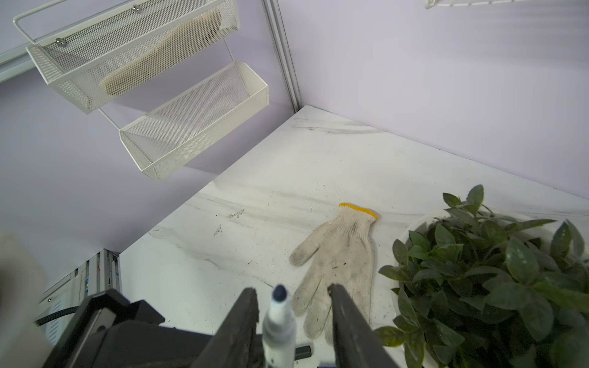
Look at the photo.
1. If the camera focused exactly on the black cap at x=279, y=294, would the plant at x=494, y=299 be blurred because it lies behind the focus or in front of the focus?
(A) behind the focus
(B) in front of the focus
(A) behind the focus
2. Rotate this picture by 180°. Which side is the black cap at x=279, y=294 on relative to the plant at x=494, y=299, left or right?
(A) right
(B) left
(A) right
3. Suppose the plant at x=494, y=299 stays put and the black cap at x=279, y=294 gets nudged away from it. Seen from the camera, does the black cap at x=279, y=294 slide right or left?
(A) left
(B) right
(A) left
